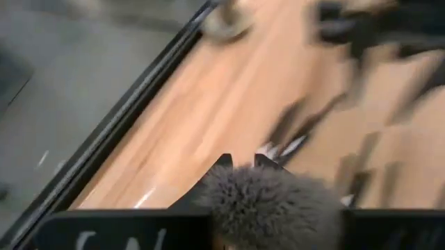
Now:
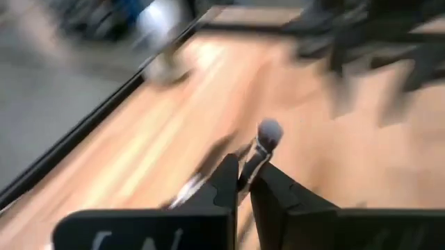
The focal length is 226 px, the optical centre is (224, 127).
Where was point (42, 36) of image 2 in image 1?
out of view
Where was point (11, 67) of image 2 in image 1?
[51, 18]
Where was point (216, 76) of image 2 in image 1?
[279, 32]
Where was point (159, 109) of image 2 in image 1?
[222, 69]
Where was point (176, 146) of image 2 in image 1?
[245, 109]
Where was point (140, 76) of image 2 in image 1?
[198, 33]
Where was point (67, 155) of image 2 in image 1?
[140, 114]
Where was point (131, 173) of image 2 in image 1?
[203, 134]
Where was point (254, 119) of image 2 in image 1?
[326, 82]
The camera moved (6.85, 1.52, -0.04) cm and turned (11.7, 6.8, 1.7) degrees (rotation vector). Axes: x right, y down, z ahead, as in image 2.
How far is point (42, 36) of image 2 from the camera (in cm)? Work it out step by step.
Same point in image 1: out of view, so can't triangulate
Depth by eye ≈ 295.9 cm
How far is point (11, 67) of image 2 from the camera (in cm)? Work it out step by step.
Same point in image 1: (51, 18)
Lens distortion: small
Corrected for the turn = (51, 18) rotated by (-11.7, -6.8, -1.7) degrees = (17, 68)
Disparity in x = 17 − 11 = 6 px, too small to triangulate
Depth by eye ≈ 250.8 cm
